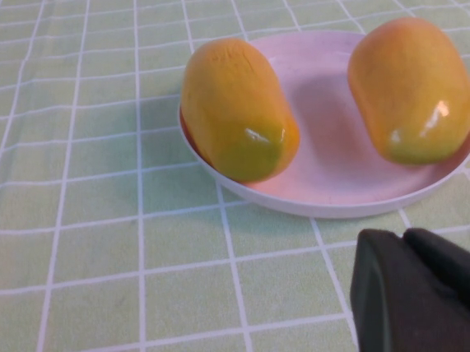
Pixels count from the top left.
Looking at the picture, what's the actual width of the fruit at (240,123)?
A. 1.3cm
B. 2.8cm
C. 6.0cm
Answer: C. 6.0cm
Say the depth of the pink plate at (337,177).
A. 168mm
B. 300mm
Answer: B. 300mm
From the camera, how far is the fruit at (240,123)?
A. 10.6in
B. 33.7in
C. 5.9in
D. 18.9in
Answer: A. 10.6in
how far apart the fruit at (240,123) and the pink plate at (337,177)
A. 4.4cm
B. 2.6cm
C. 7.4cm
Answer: C. 7.4cm
